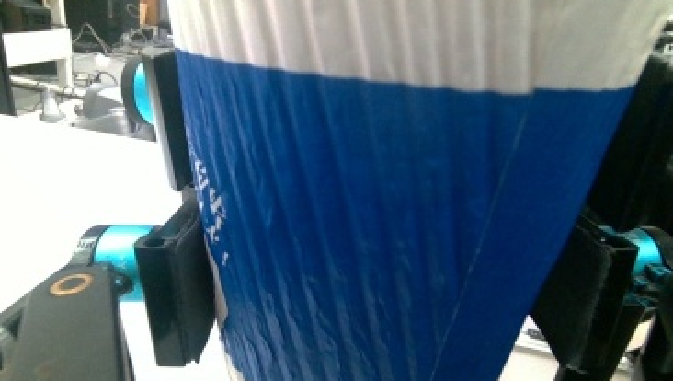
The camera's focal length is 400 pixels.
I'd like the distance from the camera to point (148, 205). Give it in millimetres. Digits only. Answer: 370
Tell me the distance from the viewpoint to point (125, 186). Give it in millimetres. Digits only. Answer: 390
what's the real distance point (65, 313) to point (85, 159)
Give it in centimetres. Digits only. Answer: 43.7
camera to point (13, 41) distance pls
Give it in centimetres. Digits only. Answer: 185.3
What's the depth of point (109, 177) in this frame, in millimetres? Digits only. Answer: 401
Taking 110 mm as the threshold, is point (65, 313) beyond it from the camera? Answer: no
